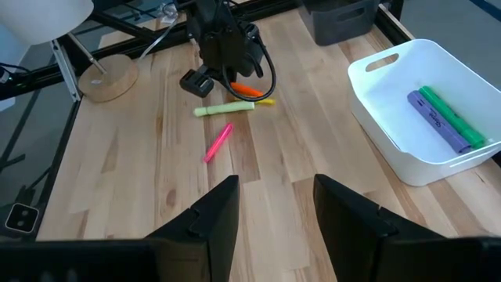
Prompt: How much more must the gripper move forward for its fingers to be level with the red marker at (227, 130) (millimetres)? Reply in plain English.
Response: Something like 347 mm.

Prompt: Operator question: is the purple marker at (432, 116) to the gripper's left in this view? Return a boolean.
Response: false

Prompt: How far do I shift left or right to line up with the green marker at (473, 137) (millimetres)? Reply in plain English.
Response: 289 mm to the right, more or less.

Prompt: Teleop check — nudging the hand 500 mm forward, would it still be short of the purple marker at (432, 116)? Return a boolean.
Response: false

Prompt: What's the approach distance from the fingertips to the green marker at (473, 137) (millimetres)? Reply in plain English.
Response: 227 mm forward.

